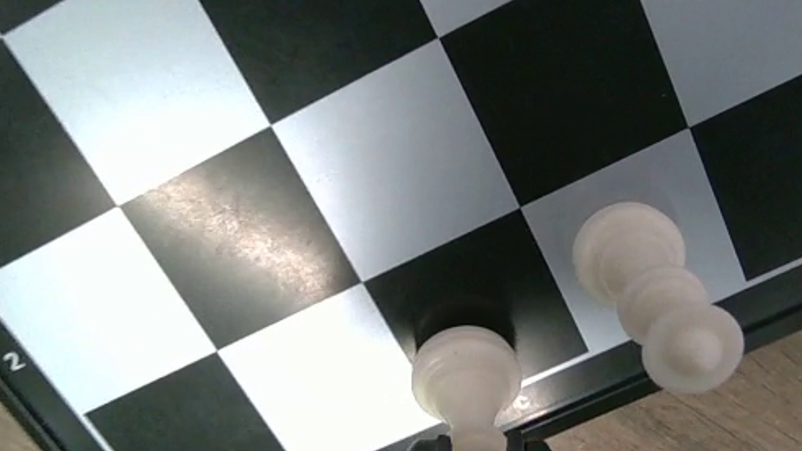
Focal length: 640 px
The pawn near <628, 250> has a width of 0.5 inches.
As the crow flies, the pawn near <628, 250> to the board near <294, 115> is 2.3 inches.
